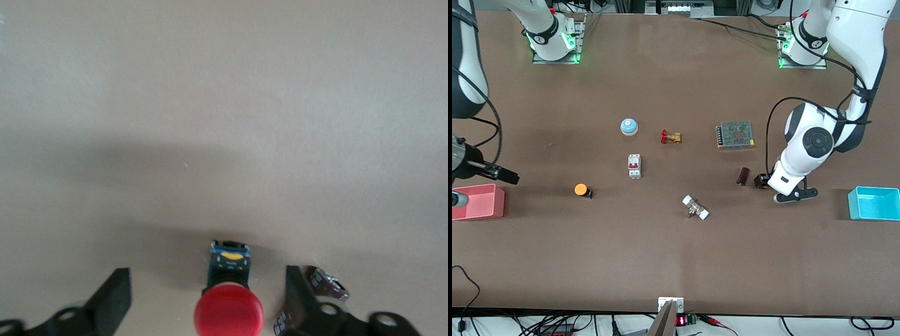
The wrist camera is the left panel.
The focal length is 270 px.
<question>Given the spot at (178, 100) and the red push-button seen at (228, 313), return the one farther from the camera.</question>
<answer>The spot at (178, 100).</answer>
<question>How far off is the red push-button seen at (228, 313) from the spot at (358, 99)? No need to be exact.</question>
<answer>18 centimetres.</answer>
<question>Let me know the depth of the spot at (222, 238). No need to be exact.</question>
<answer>22 centimetres.</answer>
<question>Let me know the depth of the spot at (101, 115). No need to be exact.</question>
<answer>21 centimetres.</answer>
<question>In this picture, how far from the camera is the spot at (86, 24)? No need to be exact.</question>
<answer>20 centimetres.</answer>
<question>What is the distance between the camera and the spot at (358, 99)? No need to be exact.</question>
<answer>21 centimetres.</answer>
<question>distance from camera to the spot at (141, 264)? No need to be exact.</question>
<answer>22 centimetres.</answer>
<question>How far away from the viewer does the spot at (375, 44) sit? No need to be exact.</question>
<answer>20 centimetres.</answer>
